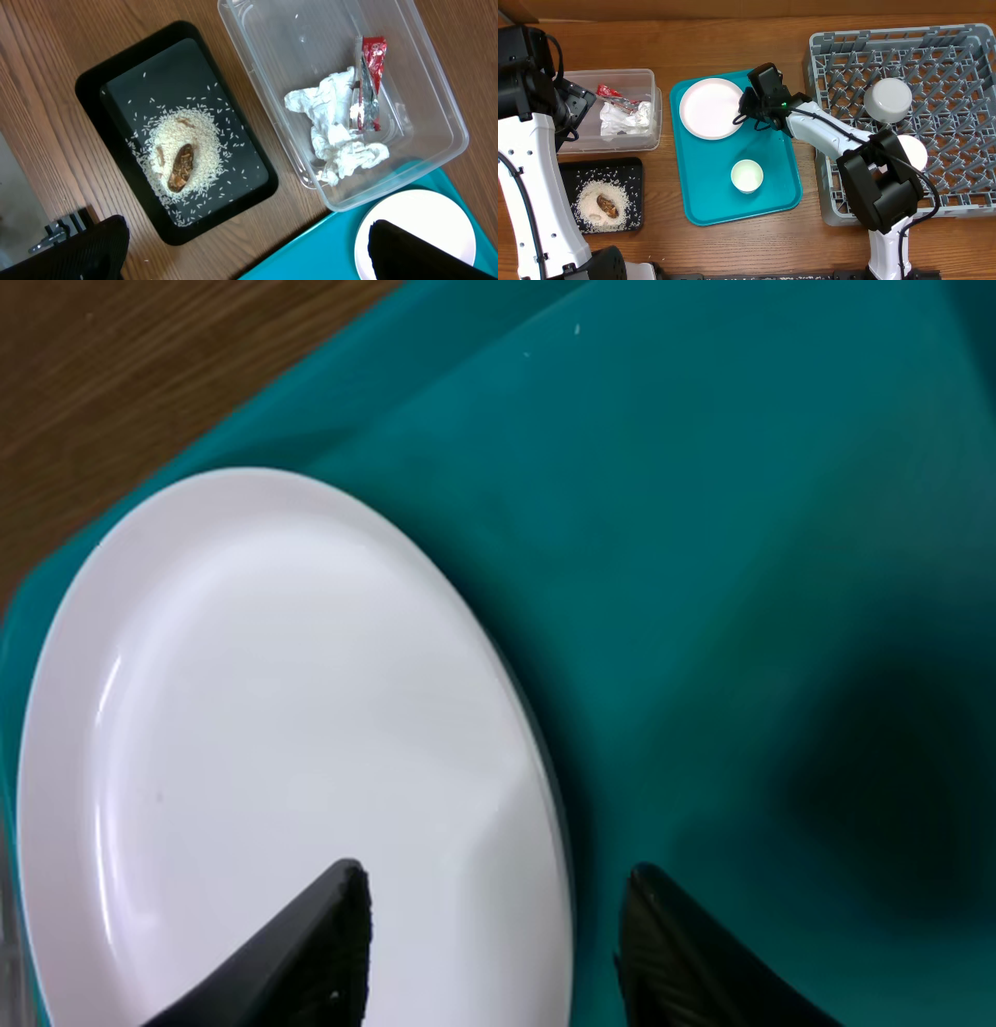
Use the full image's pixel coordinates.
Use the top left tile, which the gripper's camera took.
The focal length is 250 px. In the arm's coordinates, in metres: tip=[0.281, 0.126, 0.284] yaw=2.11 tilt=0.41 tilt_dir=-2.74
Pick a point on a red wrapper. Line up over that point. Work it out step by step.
Red wrapper: pixel (372, 58)
Where the gripper would land: (238, 153)
Gap right in the image ≈ 0.177 m
Gap up in the image ≈ 0.132 m
Image right, in the arm's axes = (cos(yaw), sin(yaw)) = (cos(2.11), sin(2.11)) = (-0.513, 0.858)
Image up, in the arm's axes = (-sin(yaw), cos(yaw)) = (-0.858, -0.513)
Move = gap right * image right + gap up * image up = 0.177 * (-0.513, 0.858) + 0.132 * (-0.858, -0.513) = (-0.204, 0.084) m
New position = tip + move = (0.281, 0.126) + (-0.204, 0.084) = (0.077, 0.210) m
Length of the move = sqrt((-0.204)^2 + 0.084^2) = 0.221 m
Lined up before the move (within 0.02 m)? 0.221 >= 0.02, so no
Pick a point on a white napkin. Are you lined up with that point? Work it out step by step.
White napkin: pixel (330, 124)
Where the gripper would land: (238, 153)
Gap right in the image ≈ 0.123 m
Gap up in the image ≈ 0.043 m
Image right, in the arm's axes = (cos(yaw), sin(yaw)) = (cos(2.11), sin(2.11)) = (-0.513, 0.858)
Image up, in the arm's axes = (-sin(yaw), cos(yaw)) = (-0.858, -0.513)
Move = gap right * image right + gap up * image up = 0.123 * (-0.513, 0.858) + 0.043 * (-0.858, -0.513) = (-0.100, 0.083) m
New position = tip + move = (0.281, 0.126) + (-0.100, 0.083) = (0.181, 0.209) m
Length of the move = sqrt((-0.100)^2 + 0.083^2) = 0.130 m
Lined up (within 0.02 m)? 0.130 >= 0.02, so no
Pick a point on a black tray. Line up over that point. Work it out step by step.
Black tray: pixel (144, 81)
Where the gripper would land: (238, 153)
Gap right in the image ≈ -0.139 m
Gap up in the image ≈ 0.105 m
Image right, in the arm's axes = (cos(yaw), sin(yaw)) = (cos(2.11), sin(2.11)) = (-0.513, 0.858)
Image up, in the arm's axes = (-sin(yaw), cos(yaw)) = (-0.858, -0.513)
Move = gap right * image right + gap up * image up = -0.139 * (-0.513, 0.858) + 0.105 * (-0.858, -0.513) = (-0.019, -0.173) m
New position = tip + move = (0.281, 0.126) + (-0.019, -0.173) = (0.262, -0.047) m
Length of the move = sqrt((-0.019)^2 + (-0.173)^2) = 0.174 m
Lined up before the move (within 0.02 m)? 0.174 >= 0.02, so no
